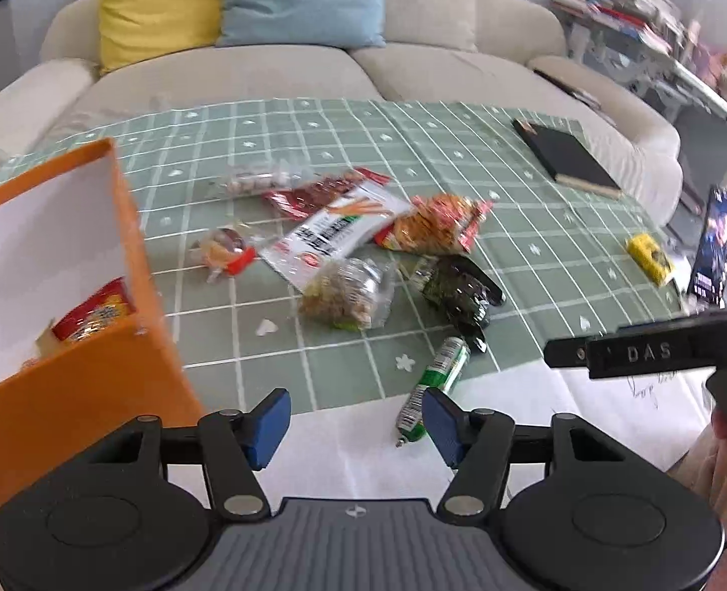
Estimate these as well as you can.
<question>Tell me the distance from the viewpoint to the red packet seen at (x=95, y=316). Measure in mm. Use a full sentence.</question>
<answer>The red packet seen at (x=95, y=316) appears at a camera distance of 229 mm.</answer>
<question>Tell me the distance from the viewpoint to the red-orange chip bag seen at (x=434, y=223). Measure in mm. Use a full sentence.</question>
<answer>The red-orange chip bag seen at (x=434, y=223) appears at a camera distance of 309 mm.</answer>
<question>Tell me the distance from the viewpoint to the green checked cloth seen at (x=354, y=137). Measure in mm. Use a full sentence.</question>
<answer>The green checked cloth seen at (x=354, y=137) appears at a camera distance of 490 mm.</answer>
<question>Tell me the distance from the viewpoint to the dark seaweed packet seen at (x=464, y=293). Measure in mm. Use a full sentence.</question>
<answer>The dark seaweed packet seen at (x=464, y=293) appears at a camera distance of 279 mm.</answer>
<question>Tell me the distance from the viewpoint to the white carrot-stick packet seen at (x=339, y=228). Measure in mm. Use a full sentence.</question>
<answer>The white carrot-stick packet seen at (x=339, y=228) appears at a camera distance of 333 mm.</answer>
